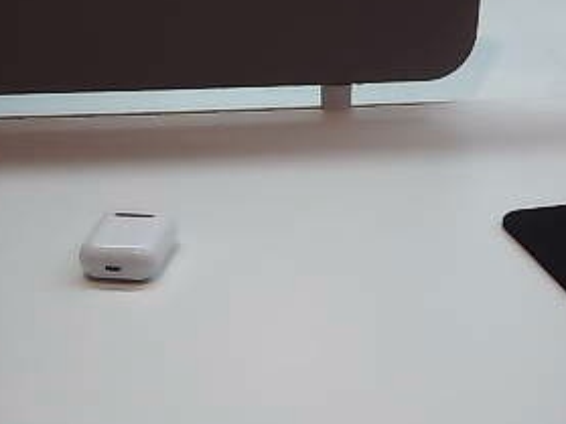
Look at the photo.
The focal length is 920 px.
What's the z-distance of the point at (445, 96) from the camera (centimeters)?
74.3 cm
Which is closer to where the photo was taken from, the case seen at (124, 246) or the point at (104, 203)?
the case seen at (124, 246)
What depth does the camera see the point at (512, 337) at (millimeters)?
422 mm
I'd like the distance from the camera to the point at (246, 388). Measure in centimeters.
38.7 cm
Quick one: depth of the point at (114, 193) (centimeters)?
58.0 cm
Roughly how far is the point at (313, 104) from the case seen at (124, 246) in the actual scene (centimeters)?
29.8 cm
